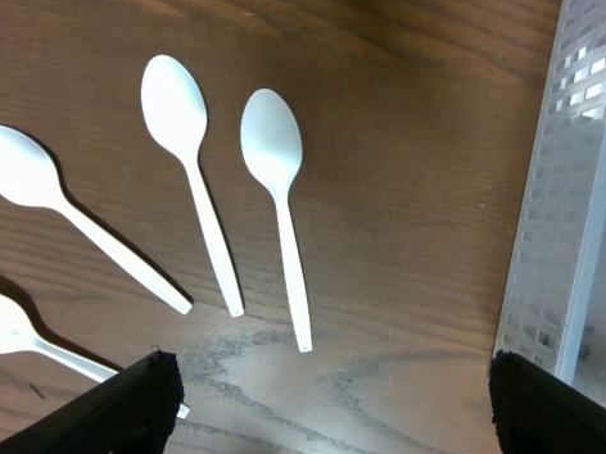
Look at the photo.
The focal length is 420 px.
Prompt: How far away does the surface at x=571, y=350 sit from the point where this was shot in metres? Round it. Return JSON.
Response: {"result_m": 0.19}

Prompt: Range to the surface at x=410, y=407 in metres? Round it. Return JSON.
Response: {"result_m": 0.28}

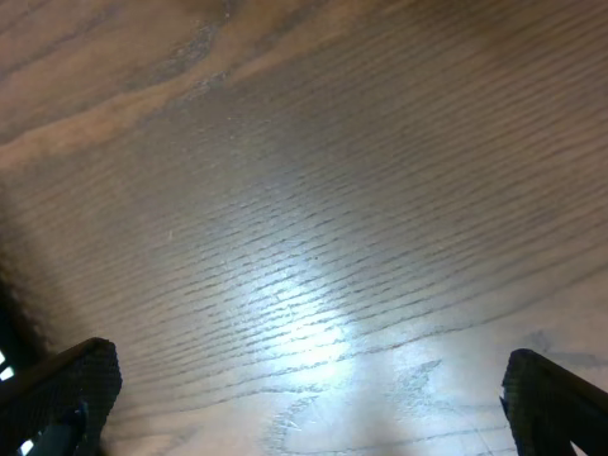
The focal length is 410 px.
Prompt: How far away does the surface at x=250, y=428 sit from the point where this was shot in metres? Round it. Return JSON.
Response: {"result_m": 0.26}

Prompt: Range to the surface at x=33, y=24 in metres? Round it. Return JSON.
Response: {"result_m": 0.19}

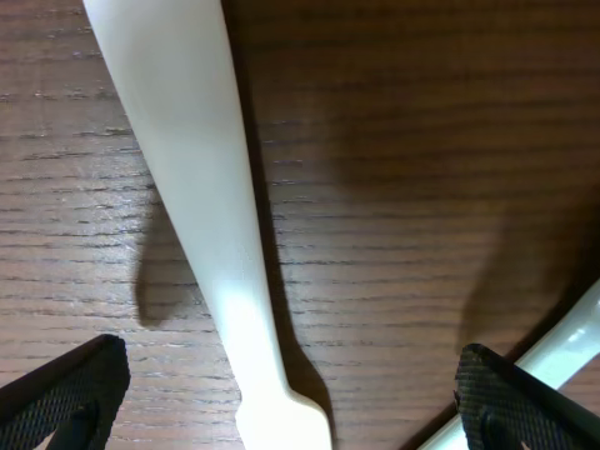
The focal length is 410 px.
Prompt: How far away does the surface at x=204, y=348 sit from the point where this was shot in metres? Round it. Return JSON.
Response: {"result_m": 0.11}

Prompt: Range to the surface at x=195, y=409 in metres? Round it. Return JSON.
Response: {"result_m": 0.12}

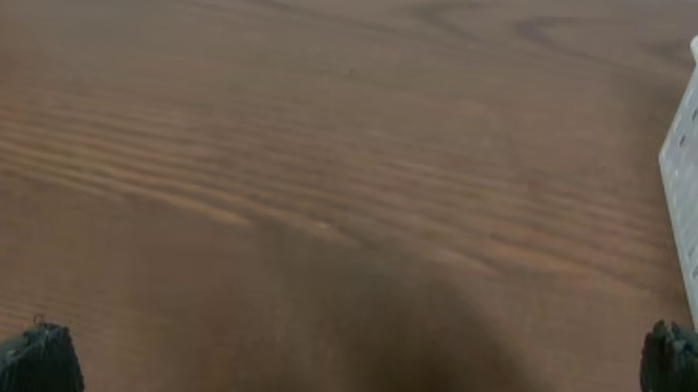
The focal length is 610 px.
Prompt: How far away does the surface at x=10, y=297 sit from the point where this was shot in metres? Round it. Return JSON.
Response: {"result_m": 0.31}

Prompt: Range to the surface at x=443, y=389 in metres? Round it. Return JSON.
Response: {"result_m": 0.29}

